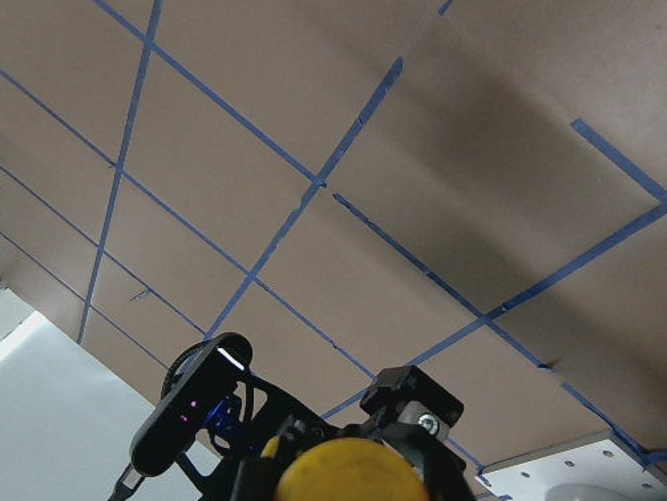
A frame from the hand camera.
Work out how far the surface at (x=310, y=468) is from the camera's viewpoint. approximately 14.0 cm
Estimate depth: the surface at (x=225, y=230). approximately 83.1 cm
The surface at (x=425, y=138) and the surface at (x=550, y=437): which one is nearer to the camera? the surface at (x=425, y=138)
In this photo, does the surface at (x=484, y=243) lie less than 26 cm from the point the shot was taken from? Reply YES or NO. NO
depth of the surface at (x=61, y=250) relative to the surface at (x=643, y=83), how much more approximately 67.5 cm
Let me check the distance from the surface at (x=225, y=230) to the surface at (x=484, y=243). approximately 36.1 cm
How far are the surface at (x=310, y=468) and the surface at (x=61, y=250) from each other? approximately 111.3 cm
